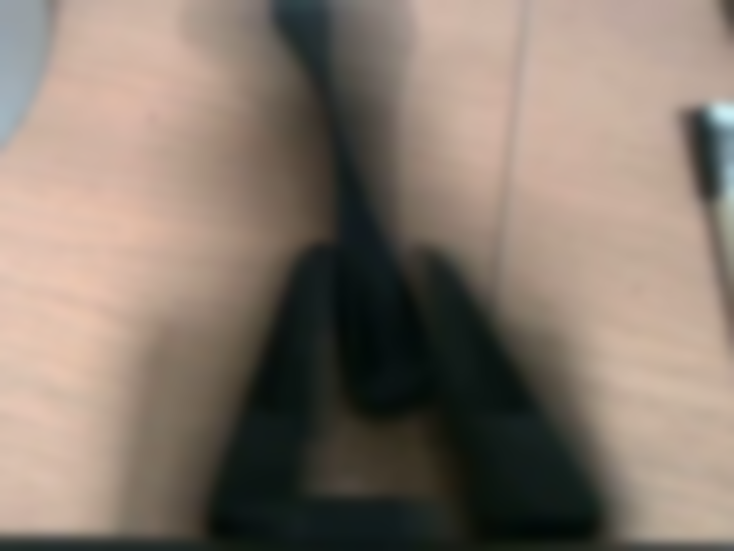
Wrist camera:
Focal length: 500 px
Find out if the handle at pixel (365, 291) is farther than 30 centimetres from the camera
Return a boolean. false
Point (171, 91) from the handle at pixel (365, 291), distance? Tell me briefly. Close to 8.9 centimetres.
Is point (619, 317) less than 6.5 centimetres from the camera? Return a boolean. false
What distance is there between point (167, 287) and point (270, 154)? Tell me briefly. Somewhere around 4.8 centimetres.
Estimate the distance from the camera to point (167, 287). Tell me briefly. About 13.4 centimetres.
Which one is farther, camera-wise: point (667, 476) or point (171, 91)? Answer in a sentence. Point (171, 91) is farther.
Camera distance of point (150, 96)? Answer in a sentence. I'd say 15.0 centimetres.
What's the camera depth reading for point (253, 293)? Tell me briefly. About 13.4 centimetres.
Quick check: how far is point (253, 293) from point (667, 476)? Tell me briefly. Best guess: 11.1 centimetres.
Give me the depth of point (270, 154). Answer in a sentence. I'd estimate 14.6 centimetres.
